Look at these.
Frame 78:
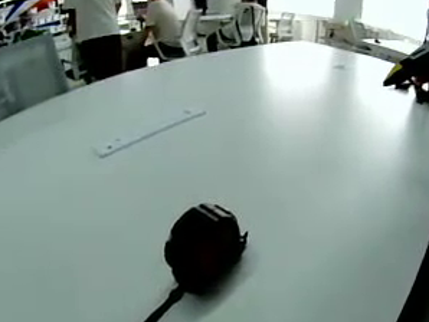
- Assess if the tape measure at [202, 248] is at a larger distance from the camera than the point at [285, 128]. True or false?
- false
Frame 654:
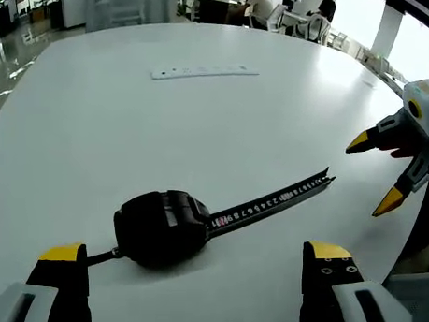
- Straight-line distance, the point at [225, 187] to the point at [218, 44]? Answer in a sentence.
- Between the point at [225, 187] and the point at [218, 44], the distance is 57.7 cm.
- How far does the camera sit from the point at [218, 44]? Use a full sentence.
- The distance between the camera and the point at [218, 44] comes out to 62.4 cm.
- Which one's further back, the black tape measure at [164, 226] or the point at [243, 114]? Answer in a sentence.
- Comparing how far the black tape measure at [164, 226] and the point at [243, 114] are from the camera, the farther is the point at [243, 114].
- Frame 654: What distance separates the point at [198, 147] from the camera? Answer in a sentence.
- The camera is separated from the point at [198, 147] by 29.9 cm.
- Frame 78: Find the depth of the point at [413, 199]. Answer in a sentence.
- Measured from the camera, the point at [413, 199] is 45.6 cm away.
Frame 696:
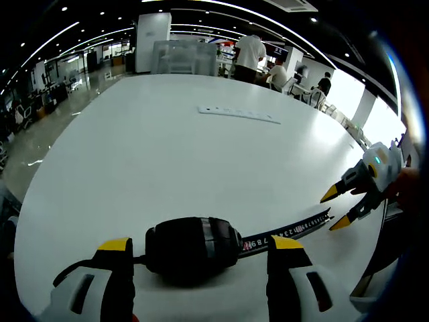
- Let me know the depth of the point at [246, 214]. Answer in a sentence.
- Seen from the camera, the point at [246, 214] lies at a depth of 19.3 cm.
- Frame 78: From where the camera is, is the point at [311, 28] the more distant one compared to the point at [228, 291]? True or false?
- true
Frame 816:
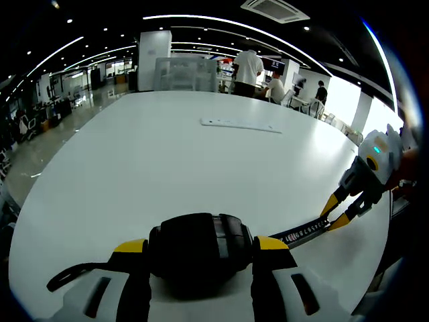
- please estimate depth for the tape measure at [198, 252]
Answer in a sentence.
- Seen from the camera, the tape measure at [198, 252] lies at a depth of 7.1 cm.
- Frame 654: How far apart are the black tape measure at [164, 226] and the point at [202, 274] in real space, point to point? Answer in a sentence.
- The Euclidean distance from the black tape measure at [164, 226] to the point at [202, 274] measures 9.2 cm.
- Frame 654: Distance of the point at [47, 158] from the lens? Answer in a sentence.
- The distance between the lens and the point at [47, 158] is 23.0 cm.
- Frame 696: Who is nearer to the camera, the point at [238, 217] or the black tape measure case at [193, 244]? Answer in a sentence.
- Looking at the point at [238, 217] and the black tape measure case at [193, 244], what sits nearer the lens is the black tape measure case at [193, 244].
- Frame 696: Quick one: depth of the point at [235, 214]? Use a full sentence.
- The distance between the camera and the point at [235, 214] comes out to 19.1 cm.
